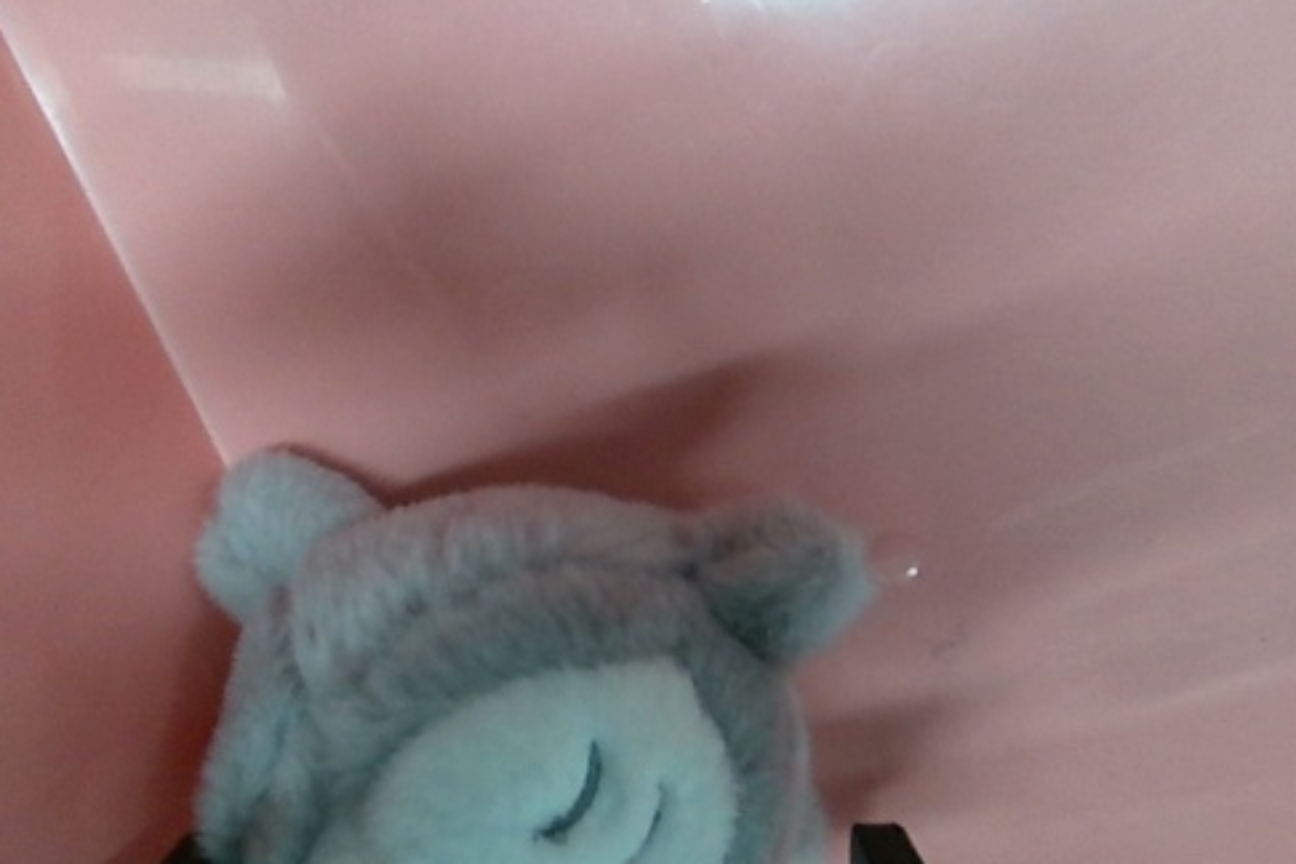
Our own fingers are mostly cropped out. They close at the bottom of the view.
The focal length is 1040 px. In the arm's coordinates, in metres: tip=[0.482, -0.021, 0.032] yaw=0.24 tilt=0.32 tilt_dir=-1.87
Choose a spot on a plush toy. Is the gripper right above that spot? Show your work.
Plush toy: at (510, 790)
Going straight down, the gripper lands at: (546, 843)
Gap right in the image ~ 0.003 m
Gap up in the image ~ 0.035 m
Image right, in the arm's axes = (cos(yaw), sin(yaw)) = (cos(0.24), sin(0.24)) = (0.971, 0.238)
Image up, in the arm's axes = (-sin(yaw), cos(yaw)) = (-0.238, 0.971)
Move = gap right * image right + gap up * image up = 0.003 * (0.971, 0.238) + 0.035 * (-0.238, 0.971) = (-0.005, 0.035) m
Target = tip + move = (0.482, -0.021) + (-0.005, 0.035) = (0.477, 0.014) m
Distance to move = sqrt((-0.005)**2 + 0.035**2) = 0.035 m
Lined up (within 0.02 m)? 0.035 >= 0.02, so no
